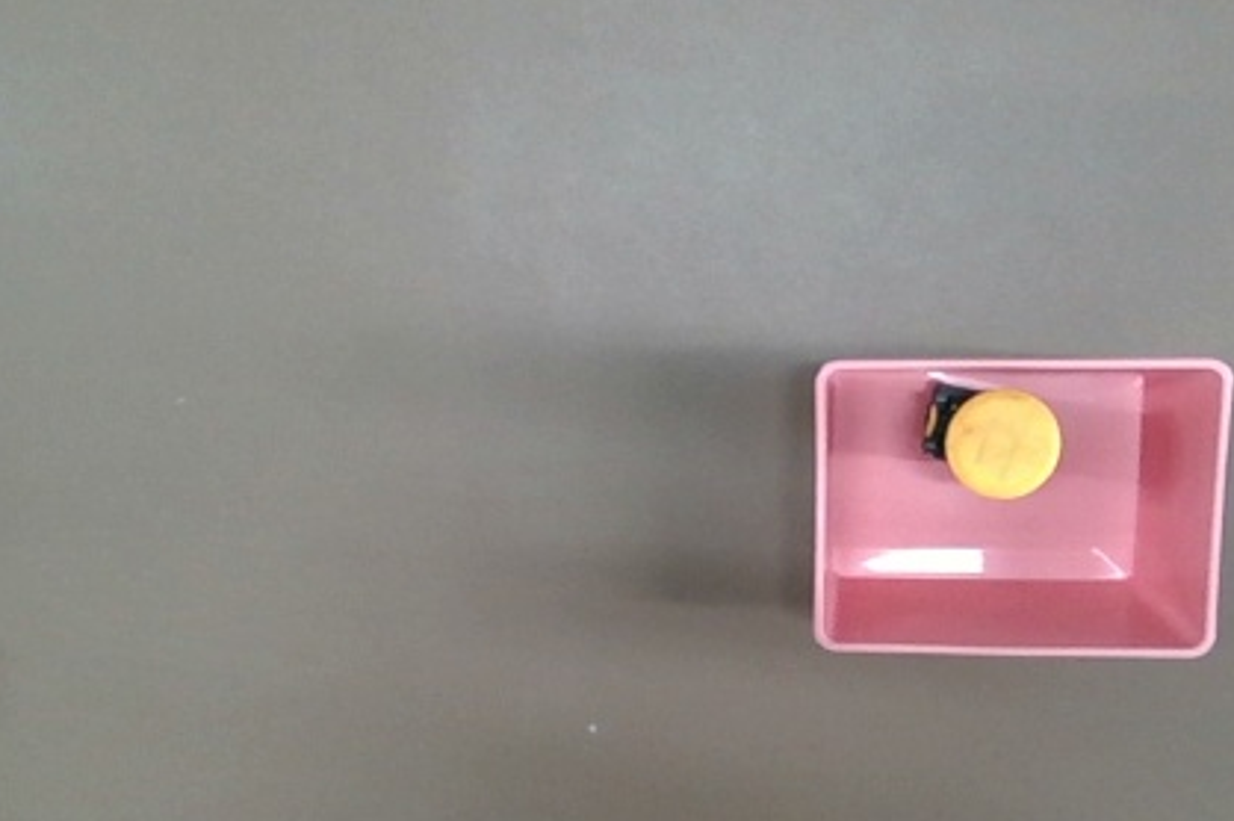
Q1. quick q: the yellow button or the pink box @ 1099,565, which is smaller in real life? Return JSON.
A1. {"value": "yellow button"}

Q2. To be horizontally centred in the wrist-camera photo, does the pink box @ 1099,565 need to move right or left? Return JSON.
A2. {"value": "left"}

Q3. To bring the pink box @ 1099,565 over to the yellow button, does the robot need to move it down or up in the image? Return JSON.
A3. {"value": "up"}

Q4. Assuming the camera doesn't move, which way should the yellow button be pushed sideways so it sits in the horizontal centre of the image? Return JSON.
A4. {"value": "left"}

